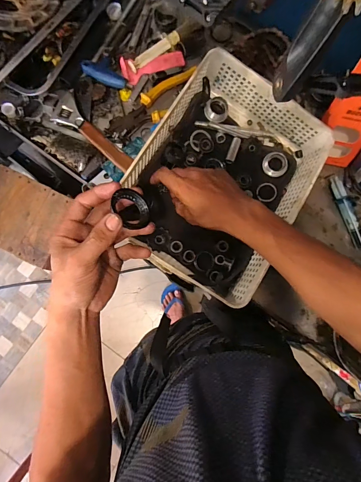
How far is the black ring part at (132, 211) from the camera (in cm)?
33.7
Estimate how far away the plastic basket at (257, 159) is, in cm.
49.2
